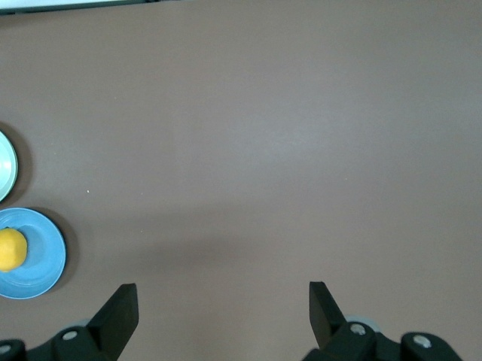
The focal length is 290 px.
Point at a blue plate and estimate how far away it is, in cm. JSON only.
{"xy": [41, 255], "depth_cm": 63.4}
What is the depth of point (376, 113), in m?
0.615
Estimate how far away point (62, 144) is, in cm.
62.6
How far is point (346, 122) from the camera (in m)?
0.617
